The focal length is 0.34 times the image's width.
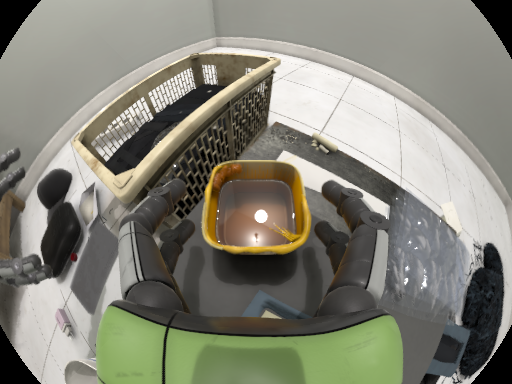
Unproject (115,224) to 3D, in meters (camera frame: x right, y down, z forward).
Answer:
(-0.356, 0.082, 0.334)

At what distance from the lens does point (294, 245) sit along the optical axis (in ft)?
0.41

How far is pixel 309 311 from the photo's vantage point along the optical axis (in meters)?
0.14

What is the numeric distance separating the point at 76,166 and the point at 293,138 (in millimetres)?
843

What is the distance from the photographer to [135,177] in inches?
5.80

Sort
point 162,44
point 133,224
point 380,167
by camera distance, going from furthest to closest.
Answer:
point 162,44
point 380,167
point 133,224

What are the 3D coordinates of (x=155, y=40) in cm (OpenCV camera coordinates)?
(-68.3, -102.9, 71.4)

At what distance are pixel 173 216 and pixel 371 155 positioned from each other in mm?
550

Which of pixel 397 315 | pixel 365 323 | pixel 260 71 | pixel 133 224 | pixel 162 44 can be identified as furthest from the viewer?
pixel 162 44

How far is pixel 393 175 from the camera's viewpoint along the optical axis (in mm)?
412

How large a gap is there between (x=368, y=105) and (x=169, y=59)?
1.32 meters

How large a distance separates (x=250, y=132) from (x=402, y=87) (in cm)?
107.8

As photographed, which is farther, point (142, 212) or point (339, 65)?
point (339, 65)

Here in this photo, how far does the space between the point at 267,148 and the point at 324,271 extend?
188 millimetres

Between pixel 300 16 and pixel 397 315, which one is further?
pixel 300 16

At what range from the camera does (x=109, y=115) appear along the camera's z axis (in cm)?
26.2

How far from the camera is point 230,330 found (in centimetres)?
2.6

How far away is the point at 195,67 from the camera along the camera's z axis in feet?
1.38

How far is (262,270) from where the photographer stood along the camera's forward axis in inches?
6.62

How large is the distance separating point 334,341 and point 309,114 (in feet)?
2.04

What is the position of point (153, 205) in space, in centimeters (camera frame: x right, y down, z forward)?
(-5.8, 0.8, 8.7)

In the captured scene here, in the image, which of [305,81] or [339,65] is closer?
[305,81]

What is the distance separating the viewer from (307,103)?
0.58 metres
